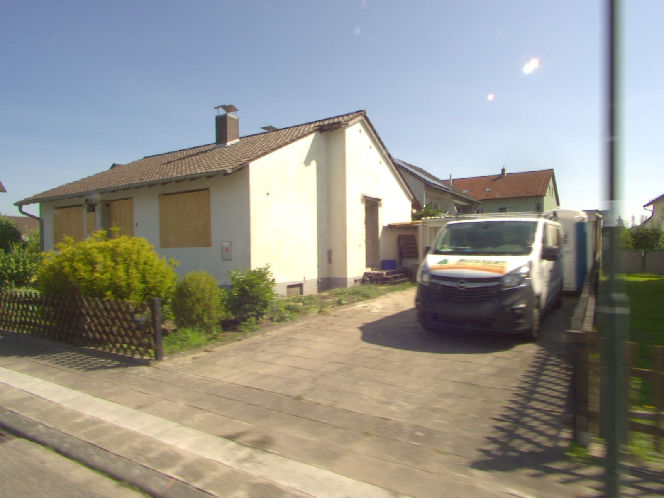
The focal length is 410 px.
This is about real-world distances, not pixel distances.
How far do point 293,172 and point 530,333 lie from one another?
855cm

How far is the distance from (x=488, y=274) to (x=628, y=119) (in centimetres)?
382

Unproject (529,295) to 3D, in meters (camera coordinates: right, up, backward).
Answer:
(2.81, -0.63, -5.69)

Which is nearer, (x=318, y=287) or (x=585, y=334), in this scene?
(x=585, y=334)

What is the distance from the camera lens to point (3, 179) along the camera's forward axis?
3673cm

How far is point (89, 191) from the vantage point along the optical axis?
1393 cm

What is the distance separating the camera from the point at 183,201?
41.2 ft

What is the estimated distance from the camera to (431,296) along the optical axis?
20.6ft

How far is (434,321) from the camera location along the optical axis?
20.3 feet

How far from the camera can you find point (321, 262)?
544 inches

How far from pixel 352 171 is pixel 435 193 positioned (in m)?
20.8

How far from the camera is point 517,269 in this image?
581cm

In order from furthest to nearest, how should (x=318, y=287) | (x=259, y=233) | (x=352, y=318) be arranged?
1. (x=318, y=287)
2. (x=259, y=233)
3. (x=352, y=318)

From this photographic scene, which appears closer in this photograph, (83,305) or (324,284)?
(83,305)

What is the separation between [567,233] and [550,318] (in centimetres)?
390

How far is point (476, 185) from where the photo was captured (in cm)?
5343

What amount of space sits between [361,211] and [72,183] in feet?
42.5

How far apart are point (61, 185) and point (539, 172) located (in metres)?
50.4

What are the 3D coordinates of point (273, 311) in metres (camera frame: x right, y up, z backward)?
(-1.22, -1.28, -8.60)

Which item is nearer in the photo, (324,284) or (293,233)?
(293,233)

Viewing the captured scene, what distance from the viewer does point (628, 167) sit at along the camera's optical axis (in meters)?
2.30

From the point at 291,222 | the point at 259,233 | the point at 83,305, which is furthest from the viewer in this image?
the point at 291,222

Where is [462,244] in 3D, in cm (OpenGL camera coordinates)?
(268, 9, -823)
